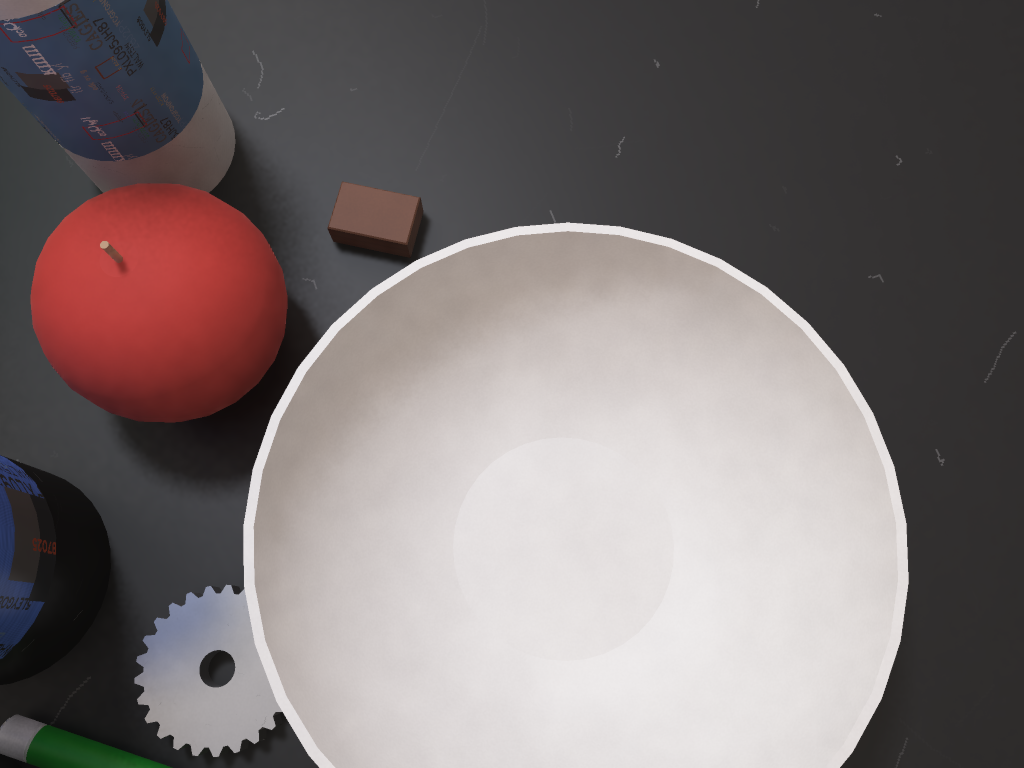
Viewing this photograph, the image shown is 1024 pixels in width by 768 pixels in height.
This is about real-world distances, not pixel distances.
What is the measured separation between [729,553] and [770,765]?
0.07 metres

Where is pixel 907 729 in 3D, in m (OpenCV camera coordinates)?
(0.135, 0.118, 0.303)

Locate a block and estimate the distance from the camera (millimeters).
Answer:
(376, 219), 341 millimeters

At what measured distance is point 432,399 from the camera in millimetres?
316

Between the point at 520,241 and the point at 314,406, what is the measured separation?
0.277 feet

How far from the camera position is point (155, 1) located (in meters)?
0.28

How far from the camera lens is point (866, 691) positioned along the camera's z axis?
24.9 centimetres

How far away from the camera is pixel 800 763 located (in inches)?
9.88

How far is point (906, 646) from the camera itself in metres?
0.31

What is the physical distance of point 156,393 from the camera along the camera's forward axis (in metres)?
0.28

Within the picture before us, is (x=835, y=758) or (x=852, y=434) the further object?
(x=852, y=434)

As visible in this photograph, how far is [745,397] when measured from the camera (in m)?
0.31

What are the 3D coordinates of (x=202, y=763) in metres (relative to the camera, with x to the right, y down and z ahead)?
(-0.104, 0.128, 0.300)

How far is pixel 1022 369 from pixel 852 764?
160 millimetres

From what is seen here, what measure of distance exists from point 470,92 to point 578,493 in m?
0.17

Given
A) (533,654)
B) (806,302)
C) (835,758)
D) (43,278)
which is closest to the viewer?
(835,758)

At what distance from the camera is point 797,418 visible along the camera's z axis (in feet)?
0.96

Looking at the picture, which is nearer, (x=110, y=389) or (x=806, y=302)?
(x=110, y=389)
